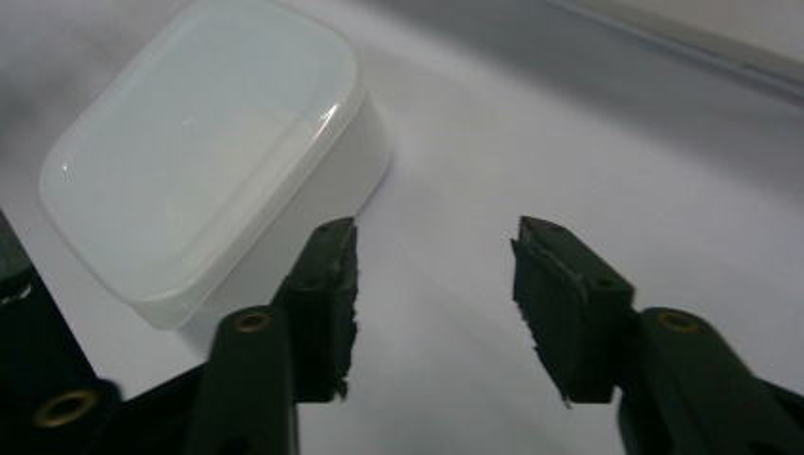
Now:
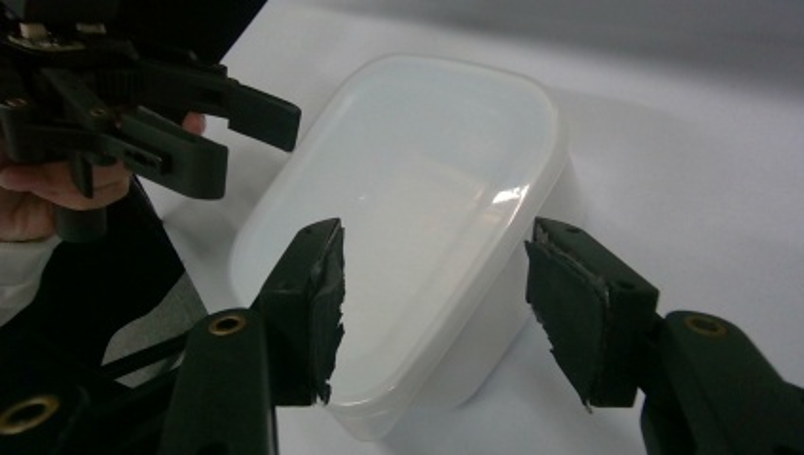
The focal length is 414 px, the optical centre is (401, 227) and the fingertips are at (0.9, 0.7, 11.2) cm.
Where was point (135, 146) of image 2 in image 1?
out of view
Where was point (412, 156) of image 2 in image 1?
[236, 87]
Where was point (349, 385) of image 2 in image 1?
[152, 280]
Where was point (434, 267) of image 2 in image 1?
[241, 181]
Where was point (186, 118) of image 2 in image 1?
out of view
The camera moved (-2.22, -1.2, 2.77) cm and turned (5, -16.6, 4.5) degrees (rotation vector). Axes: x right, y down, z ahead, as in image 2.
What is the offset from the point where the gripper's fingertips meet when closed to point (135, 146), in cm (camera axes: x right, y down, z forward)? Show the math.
Match in image 1: out of view, so can't triangulate
Estimated depth ≈ 15.4 cm
Right of the camera = (x - centre x) × depth / focal length = (135 - 401) × 15.4 / 414 = -9.9 cm
Down from the camera = (y - centre y) × depth / focal length = (146 - 227) × 15.4 / 414 = -3.0 cm
Offset = (right, down, depth) - fingertips = (-9.9, -3.0, 15.4) - (0.9, 0.7, 11.2) = (-10.8, -3.7, 4.2) cm
Would the fingertips close on that exact spot? no
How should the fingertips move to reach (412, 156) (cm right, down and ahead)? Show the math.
Match in image 1: (236, 87)
Lens distortion: small
Corrected for the turn = (236, 87) rotated by (-5, 16.6, -4.5) degrees = (358, 142)
Shift in x = 358 - 412 = -54 px
Pixels from centre = 358 - 401 = -43 px
Depth = (focal length × move right - pixels from centre × move ahead) / shift = (414 × (-2.22) - (-43) × 2.77) / (-54) = (-919.08 - (-119.11)) / (-54) = -799.97 / (-54) = 14.8 cm
Right of the camera = (x - centre x) × depth / focal length = (412 - 401) × 14.8 / 414 = 0.4 cm
Down from the camera = (y - centre y) × depth / focal length = (156 - 227) × 14.8 / 414 = -2.5 cm
Offset = (right, down, depth) - fingertips = (0.4, -2.5, 14.8) - (0.9, 0.7, 11.2) = (-0.5, -3.2, 3.6) cm
Would the fingertips close on that exact spot? no
